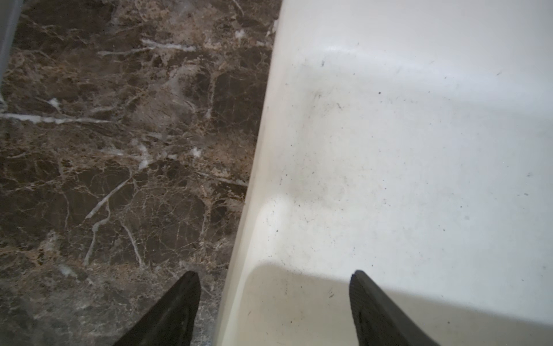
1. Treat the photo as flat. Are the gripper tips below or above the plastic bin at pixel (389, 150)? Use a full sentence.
The gripper tips appear below the plastic bin at pixel (389, 150) in the photo.
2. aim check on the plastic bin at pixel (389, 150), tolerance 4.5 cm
no
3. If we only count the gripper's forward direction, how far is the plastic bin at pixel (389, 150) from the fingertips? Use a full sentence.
The axial distance from the jaws to the plastic bin at pixel (389, 150) is 9.5 cm.
